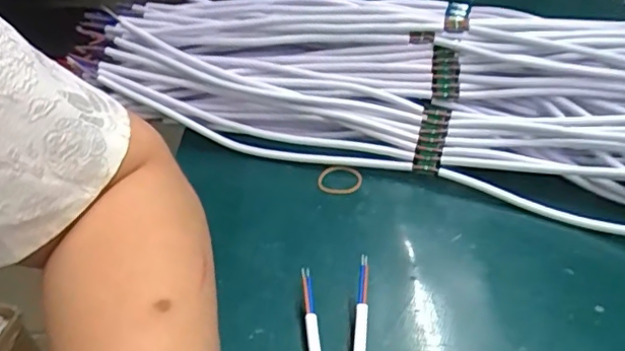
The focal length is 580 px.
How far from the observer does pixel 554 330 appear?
310 mm

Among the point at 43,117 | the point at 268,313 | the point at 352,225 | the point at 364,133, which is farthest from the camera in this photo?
the point at 364,133

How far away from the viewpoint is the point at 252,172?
437 mm

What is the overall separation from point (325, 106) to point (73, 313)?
251 millimetres

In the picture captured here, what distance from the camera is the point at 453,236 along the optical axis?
1.227 feet

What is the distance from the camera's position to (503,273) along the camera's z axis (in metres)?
0.347

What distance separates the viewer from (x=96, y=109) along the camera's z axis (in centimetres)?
27.6

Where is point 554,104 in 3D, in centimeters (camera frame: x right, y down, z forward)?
(18.1, -5.3, 43.2)

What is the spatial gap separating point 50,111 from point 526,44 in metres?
0.340

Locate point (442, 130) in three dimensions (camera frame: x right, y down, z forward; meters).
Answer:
(0.097, -0.034, 0.431)

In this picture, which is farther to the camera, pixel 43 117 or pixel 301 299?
pixel 301 299

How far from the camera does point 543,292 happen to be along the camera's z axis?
0.335 meters

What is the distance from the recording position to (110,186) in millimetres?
279

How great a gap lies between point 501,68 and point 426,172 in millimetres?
101

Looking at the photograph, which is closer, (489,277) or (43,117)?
(43,117)

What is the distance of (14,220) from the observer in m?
0.245

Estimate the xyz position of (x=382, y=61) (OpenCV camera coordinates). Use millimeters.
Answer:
(56, -92, 464)

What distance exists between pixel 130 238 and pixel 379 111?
23.3 centimetres

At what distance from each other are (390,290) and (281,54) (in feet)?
0.756

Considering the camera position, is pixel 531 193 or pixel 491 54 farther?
pixel 491 54

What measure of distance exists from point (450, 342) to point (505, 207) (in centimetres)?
12.4

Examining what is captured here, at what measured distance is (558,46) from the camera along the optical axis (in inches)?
17.00

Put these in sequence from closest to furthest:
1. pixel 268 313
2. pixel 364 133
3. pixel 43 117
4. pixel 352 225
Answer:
1. pixel 43 117
2. pixel 268 313
3. pixel 352 225
4. pixel 364 133
